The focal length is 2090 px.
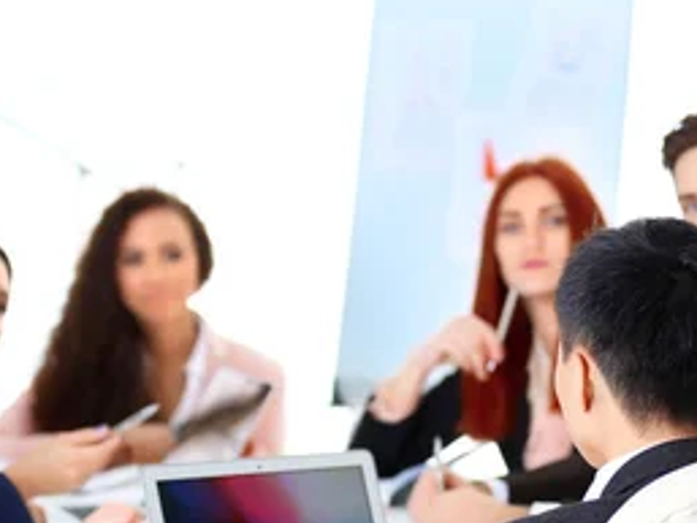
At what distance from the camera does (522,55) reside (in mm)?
5320

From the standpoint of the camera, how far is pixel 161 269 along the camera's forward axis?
4.83m

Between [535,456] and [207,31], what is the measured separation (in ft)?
9.33

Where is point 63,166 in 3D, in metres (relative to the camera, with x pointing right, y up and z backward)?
(-0.97, 0.32, -7.20)

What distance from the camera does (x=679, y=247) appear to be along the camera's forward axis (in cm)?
182

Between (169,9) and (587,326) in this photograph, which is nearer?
(587,326)

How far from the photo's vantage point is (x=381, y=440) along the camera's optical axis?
4.94 meters

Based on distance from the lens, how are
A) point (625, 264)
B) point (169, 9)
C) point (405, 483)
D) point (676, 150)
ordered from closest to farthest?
point (625, 264) < point (676, 150) < point (405, 483) < point (169, 9)

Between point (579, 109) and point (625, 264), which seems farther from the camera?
point (579, 109)

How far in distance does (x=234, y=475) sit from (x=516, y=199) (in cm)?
224

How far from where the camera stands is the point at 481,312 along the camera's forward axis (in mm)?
4602

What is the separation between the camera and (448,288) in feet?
17.3

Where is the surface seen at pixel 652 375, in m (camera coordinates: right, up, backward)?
(0.26, -0.10, -1.79)

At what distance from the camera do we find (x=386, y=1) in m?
5.38

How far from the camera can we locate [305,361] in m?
7.19

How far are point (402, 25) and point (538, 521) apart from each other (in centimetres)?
376

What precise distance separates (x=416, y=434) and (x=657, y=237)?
3.12m

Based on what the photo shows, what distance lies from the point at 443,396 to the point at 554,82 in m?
0.94

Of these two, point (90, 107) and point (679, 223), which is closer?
point (679, 223)

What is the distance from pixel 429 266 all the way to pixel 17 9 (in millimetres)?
2455

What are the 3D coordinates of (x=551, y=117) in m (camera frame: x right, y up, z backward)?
(0.51, 0.36, -5.30)

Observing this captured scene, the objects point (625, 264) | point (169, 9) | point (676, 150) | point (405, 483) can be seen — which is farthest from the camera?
point (169, 9)

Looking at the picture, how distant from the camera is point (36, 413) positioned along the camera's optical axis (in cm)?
502
